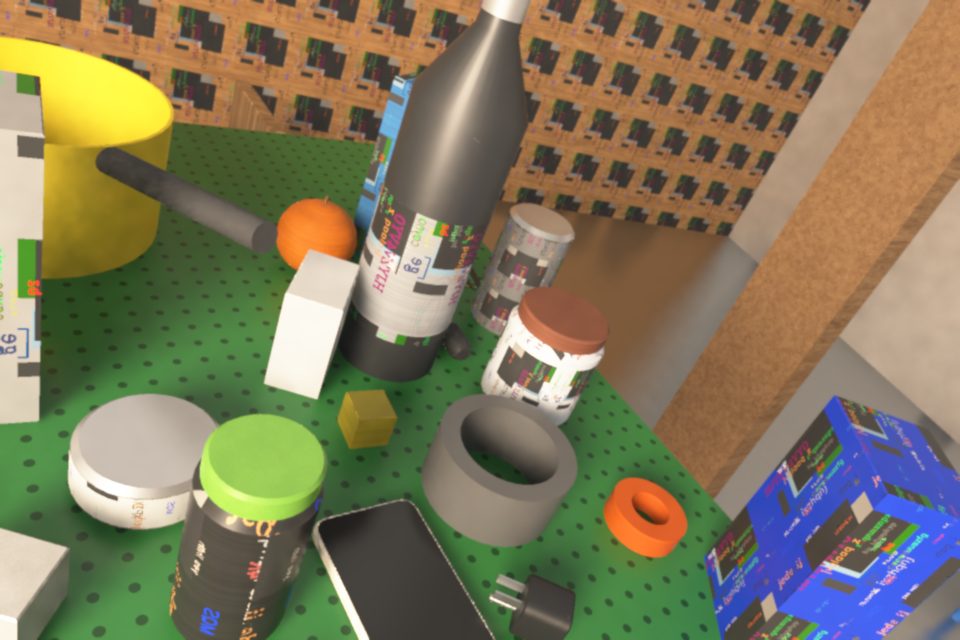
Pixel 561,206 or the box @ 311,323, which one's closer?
The box @ 311,323.

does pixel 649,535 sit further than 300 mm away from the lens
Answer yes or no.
Yes.

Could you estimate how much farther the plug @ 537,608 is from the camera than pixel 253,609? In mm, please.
Approx. 75 mm.

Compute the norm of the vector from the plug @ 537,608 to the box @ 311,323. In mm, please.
Approx. 247 mm.

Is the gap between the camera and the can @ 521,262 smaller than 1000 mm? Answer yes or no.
Yes.

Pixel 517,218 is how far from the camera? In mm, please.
Approx. 664 mm.

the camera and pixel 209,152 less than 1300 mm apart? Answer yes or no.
Yes.

